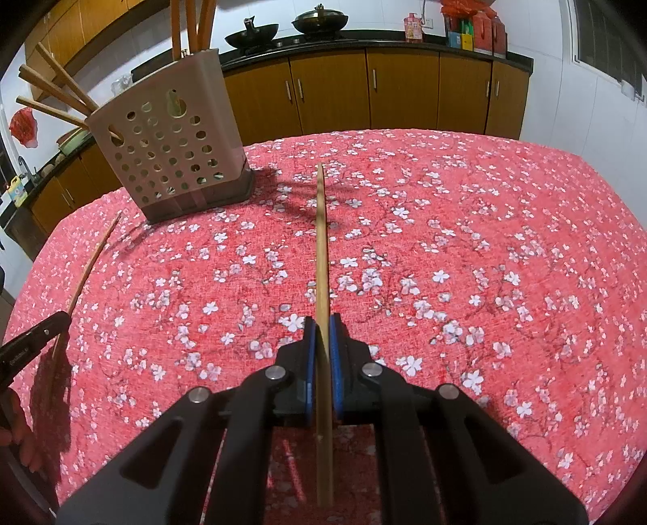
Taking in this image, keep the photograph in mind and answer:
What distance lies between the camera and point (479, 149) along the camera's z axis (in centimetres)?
25.9

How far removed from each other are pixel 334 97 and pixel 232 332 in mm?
1310

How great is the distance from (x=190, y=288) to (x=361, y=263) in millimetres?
121

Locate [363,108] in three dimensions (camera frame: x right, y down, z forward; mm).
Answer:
(222, -834, 1136)

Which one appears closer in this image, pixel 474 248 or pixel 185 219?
pixel 474 248

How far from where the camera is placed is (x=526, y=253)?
0.144 metres

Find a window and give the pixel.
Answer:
(607, 40)

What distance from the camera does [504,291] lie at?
0.420 feet

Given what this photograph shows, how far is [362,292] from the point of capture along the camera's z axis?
5.66 inches

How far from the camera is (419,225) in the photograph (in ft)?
0.571

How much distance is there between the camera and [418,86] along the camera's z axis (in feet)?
3.368

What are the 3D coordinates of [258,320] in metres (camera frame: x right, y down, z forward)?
(-0.037, 0.033, 0.139)

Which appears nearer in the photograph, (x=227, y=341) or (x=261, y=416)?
(x=261, y=416)

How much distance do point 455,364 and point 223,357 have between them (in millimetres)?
125

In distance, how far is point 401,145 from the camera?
0.266 metres

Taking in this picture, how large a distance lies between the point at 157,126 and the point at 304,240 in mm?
159

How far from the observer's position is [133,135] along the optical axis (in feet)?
0.479

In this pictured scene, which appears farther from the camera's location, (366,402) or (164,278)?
(164,278)
